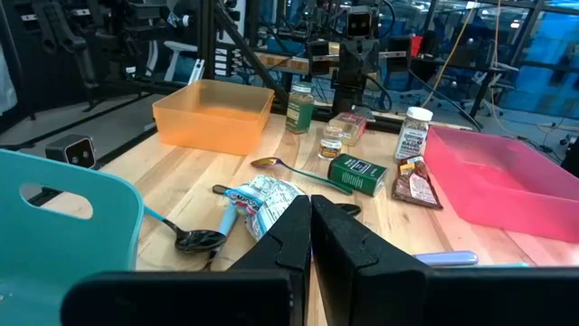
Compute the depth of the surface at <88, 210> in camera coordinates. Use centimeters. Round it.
approximately 36cm
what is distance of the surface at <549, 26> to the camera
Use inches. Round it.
approximately 148in
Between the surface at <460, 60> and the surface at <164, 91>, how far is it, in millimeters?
approximately 4255mm
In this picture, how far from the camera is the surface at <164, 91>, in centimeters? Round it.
approximately 82cm
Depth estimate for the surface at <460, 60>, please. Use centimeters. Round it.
approximately 393cm
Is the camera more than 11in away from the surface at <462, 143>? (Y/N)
Y
